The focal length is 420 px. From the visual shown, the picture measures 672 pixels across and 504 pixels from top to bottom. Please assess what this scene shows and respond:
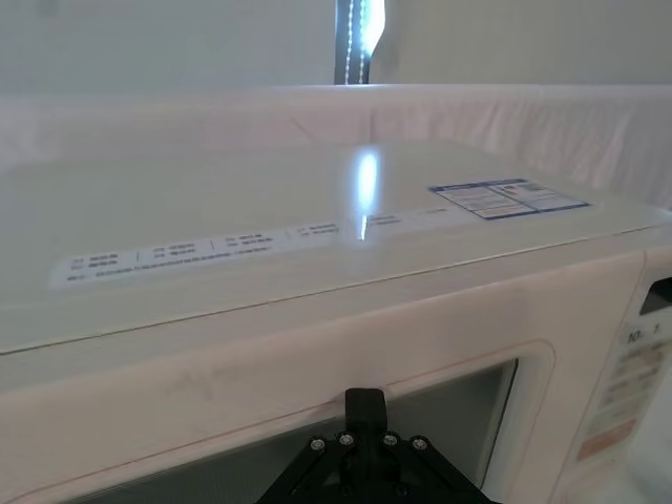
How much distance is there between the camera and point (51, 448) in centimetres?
14.5

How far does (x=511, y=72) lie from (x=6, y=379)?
0.951 m

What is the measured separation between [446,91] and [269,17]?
0.298 m

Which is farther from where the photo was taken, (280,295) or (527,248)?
(527,248)

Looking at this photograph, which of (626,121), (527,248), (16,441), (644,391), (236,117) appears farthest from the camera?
(626,121)

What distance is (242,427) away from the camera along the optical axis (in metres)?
0.166

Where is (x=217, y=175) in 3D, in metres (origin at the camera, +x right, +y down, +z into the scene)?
(-0.093, -0.058, 0.319)

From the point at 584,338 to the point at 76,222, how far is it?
29.1cm

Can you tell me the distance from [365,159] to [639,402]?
288 mm

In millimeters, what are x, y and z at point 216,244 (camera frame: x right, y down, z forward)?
(-62, -4, 210)

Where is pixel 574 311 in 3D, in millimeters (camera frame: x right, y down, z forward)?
(122, 31, 215)

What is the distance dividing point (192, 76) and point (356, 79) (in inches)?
10.44

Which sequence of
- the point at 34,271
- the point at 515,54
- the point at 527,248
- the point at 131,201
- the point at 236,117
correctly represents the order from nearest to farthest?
1. the point at 34,271
2. the point at 527,248
3. the point at 131,201
4. the point at 236,117
5. the point at 515,54

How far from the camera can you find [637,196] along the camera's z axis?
82.0 centimetres

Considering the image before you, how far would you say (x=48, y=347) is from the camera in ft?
0.494

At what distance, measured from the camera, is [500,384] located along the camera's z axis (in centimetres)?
23.3

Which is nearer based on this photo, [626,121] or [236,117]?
[236,117]

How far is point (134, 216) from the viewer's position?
0.785 feet

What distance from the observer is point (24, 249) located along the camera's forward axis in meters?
0.198

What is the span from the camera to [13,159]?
361 mm

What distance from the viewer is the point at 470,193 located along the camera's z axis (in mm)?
296

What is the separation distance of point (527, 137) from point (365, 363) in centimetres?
57.4

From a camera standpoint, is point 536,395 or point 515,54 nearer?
point 536,395
